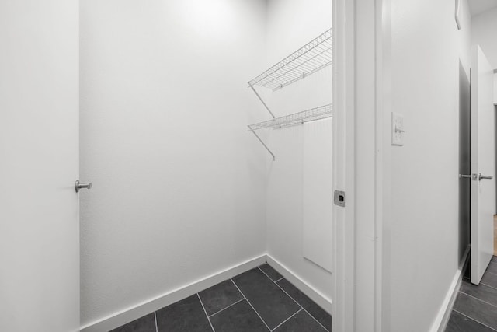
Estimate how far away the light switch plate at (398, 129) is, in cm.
61.2
